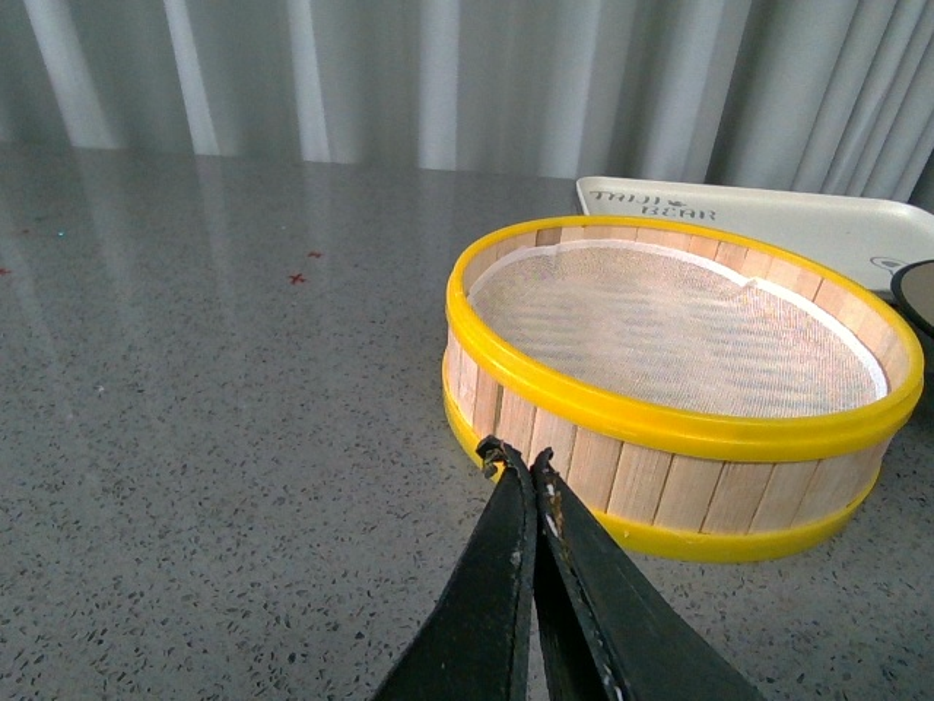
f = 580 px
The basket at (686, 481) has a depth from the camera of 20.8 cm.
The real width of the basket at (686, 481) is roughly 17.8 cm.
